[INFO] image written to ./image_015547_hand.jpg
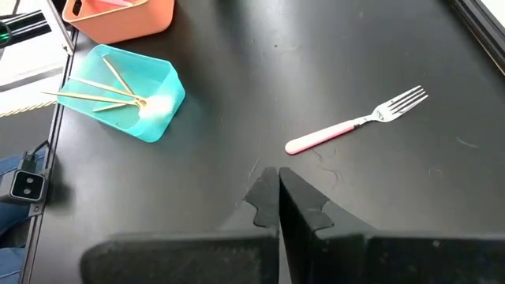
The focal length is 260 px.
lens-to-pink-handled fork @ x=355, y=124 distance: 14.0 inches
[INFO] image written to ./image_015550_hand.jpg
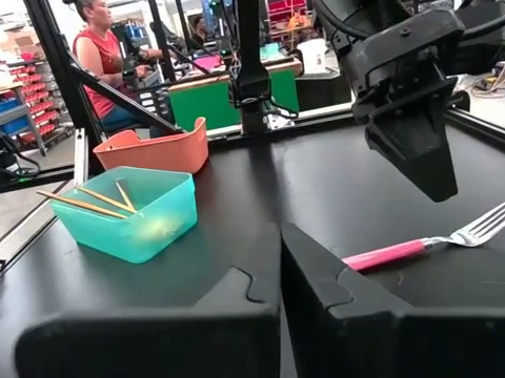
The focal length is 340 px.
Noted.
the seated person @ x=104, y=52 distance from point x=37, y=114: 95.0 inches
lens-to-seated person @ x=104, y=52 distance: 84.8 inches
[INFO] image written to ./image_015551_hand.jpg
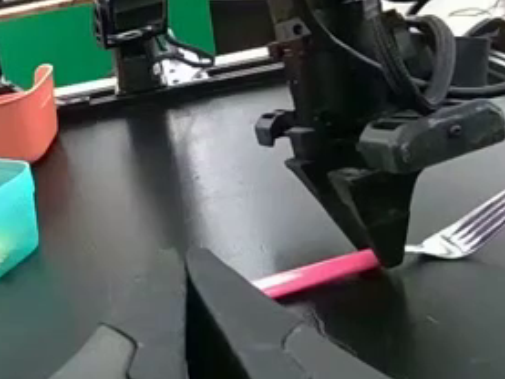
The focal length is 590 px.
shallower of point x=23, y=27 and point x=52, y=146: point x=52, y=146
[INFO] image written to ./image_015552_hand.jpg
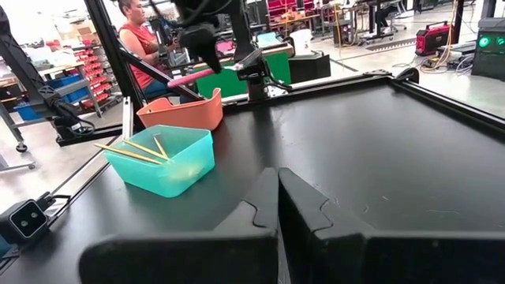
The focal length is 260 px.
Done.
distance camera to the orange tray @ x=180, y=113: 24.0 inches
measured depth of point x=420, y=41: 141.8 inches
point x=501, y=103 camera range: 86.7 inches
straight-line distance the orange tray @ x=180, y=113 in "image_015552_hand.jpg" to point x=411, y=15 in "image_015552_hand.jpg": 239.5 inches
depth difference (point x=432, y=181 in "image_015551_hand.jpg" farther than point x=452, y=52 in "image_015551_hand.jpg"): 6.2 inches
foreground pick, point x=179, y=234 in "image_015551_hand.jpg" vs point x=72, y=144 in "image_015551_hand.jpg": point x=179, y=234 in "image_015551_hand.jpg"
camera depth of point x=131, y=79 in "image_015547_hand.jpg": 19.0 inches
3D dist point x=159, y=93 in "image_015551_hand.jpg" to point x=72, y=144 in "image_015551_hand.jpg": 5.4 inches
